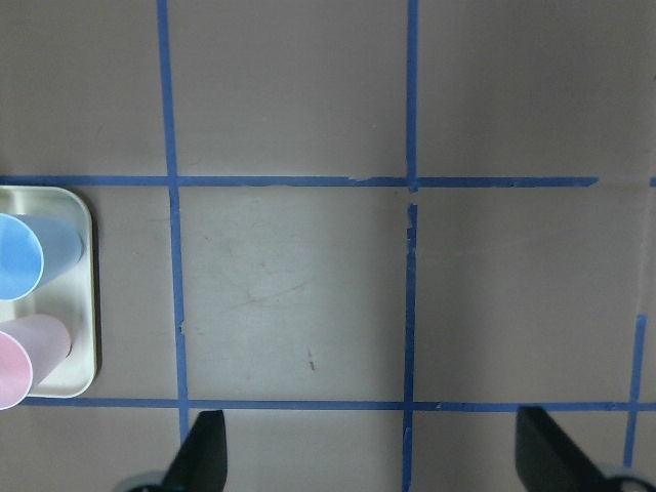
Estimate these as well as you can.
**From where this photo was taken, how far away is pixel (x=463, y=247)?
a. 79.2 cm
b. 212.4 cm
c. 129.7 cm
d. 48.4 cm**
d. 48.4 cm

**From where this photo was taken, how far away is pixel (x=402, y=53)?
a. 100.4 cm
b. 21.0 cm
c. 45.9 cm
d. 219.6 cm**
c. 45.9 cm

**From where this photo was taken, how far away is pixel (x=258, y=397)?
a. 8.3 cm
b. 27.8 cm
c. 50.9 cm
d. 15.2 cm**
c. 50.9 cm

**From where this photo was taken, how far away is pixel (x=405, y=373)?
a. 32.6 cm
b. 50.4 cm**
b. 50.4 cm

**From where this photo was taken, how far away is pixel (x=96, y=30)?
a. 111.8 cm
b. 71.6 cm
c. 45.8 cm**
c. 45.8 cm

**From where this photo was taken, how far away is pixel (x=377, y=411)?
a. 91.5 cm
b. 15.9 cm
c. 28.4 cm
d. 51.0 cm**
d. 51.0 cm

